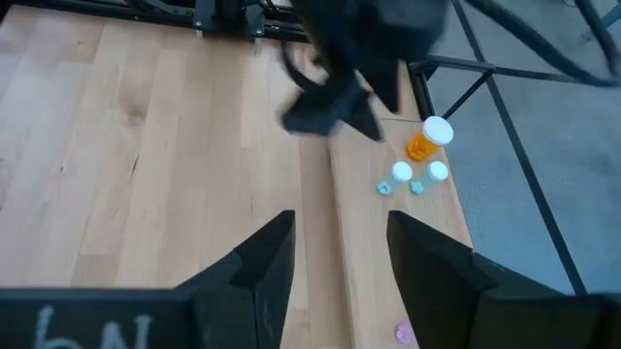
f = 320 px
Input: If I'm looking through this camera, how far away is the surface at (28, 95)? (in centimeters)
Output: Maybe 45.0 cm.
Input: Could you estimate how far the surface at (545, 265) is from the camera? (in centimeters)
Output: Around 159.3 cm.
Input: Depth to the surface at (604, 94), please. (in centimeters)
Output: The depth is 240.2 cm.
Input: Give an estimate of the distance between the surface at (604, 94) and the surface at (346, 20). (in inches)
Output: Around 124.7 in, point to point.
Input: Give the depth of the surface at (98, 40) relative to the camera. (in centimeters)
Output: 51.9 cm, roughly.
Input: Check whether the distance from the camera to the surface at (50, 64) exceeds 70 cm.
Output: No
